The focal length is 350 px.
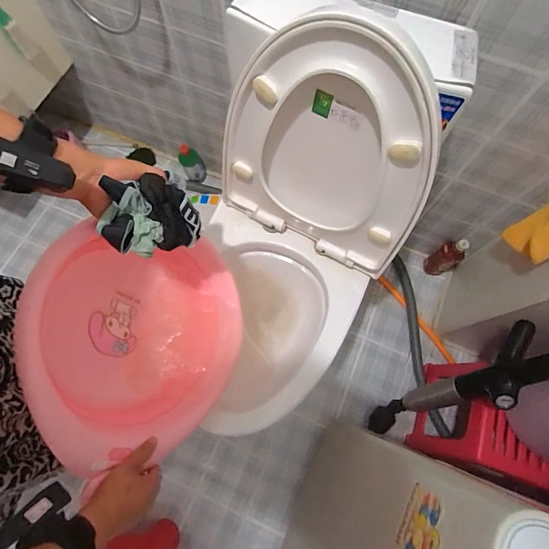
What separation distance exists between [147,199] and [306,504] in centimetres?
89.9

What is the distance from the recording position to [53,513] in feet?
1.264

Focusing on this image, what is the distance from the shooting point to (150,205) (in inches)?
18.18

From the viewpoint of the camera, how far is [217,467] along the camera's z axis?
3.336 feet

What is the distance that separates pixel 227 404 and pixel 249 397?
4.6 centimetres

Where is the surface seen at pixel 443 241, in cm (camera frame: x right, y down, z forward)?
(51.1, -10.0, 106.6)

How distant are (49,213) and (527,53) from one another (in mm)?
1415

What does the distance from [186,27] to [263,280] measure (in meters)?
0.604

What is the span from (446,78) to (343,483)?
2.936ft

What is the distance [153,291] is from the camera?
710mm

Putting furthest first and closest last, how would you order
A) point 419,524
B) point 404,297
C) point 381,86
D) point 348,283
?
point 404,297
point 348,283
point 381,86
point 419,524

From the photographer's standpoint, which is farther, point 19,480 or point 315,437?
point 315,437

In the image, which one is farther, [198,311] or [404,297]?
[404,297]

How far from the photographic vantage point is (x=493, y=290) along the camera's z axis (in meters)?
0.953

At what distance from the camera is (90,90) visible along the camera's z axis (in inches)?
45.73

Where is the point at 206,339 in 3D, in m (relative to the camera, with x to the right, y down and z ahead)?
(-0.130, 0.124, 0.671)

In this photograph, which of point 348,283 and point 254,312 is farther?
point 254,312

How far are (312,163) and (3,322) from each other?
0.629 m

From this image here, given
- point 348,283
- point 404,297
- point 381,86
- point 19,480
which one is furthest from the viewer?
point 404,297

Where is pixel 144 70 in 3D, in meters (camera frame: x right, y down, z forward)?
(-0.363, -0.568, 0.981)

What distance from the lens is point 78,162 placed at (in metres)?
0.415

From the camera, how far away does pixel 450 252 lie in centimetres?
103.8

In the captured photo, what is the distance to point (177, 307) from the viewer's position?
2.288 feet
